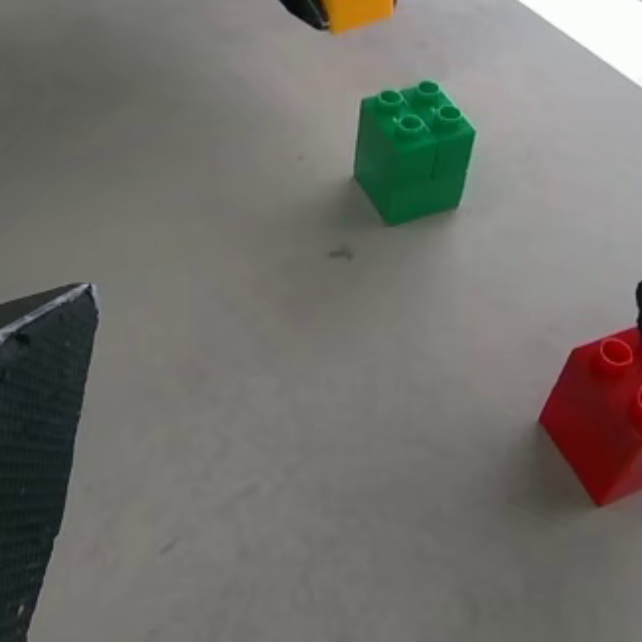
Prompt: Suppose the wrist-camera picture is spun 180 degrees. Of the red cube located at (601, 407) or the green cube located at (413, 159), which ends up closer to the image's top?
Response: the red cube

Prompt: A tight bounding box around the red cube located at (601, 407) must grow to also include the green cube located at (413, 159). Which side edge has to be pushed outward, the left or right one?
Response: left

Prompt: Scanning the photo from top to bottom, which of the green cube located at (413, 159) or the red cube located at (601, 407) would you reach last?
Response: the red cube

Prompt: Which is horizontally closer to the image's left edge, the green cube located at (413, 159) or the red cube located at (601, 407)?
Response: the green cube

